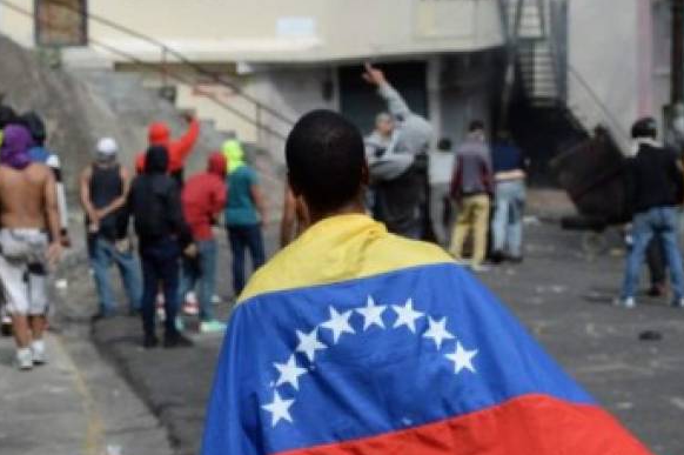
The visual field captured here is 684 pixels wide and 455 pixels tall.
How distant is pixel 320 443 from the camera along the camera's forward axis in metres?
5.36

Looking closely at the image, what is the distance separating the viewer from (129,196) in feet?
58.8

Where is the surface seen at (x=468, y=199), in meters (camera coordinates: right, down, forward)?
(1.46, -0.33, 27.35)

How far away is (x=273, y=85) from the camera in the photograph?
143 feet

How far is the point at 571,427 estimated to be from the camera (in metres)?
5.36

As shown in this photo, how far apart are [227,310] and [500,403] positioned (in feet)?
52.6

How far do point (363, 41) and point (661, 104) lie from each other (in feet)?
36.8

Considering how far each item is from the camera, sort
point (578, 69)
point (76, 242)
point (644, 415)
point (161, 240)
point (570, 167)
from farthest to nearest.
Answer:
point (578, 69)
point (570, 167)
point (76, 242)
point (161, 240)
point (644, 415)

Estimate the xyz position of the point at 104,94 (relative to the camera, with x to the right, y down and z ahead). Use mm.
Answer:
(-3873, -2161, 38635)

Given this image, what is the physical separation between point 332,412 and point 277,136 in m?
37.7

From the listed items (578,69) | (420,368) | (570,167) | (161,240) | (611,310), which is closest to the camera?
(420,368)

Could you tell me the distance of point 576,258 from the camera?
31423 mm

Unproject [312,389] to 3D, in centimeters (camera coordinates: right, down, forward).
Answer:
(-7, 37, 539)

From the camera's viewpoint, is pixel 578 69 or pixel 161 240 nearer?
pixel 161 240

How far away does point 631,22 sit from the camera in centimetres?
5192

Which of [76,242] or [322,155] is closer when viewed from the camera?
[322,155]

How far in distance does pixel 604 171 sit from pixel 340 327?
95.5 feet

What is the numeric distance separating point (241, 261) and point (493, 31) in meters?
28.0

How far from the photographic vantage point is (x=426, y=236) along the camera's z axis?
1954 centimetres

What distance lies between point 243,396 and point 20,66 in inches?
1213

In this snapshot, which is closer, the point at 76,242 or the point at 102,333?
the point at 102,333

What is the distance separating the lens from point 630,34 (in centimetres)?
5192

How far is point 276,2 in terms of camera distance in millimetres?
43483
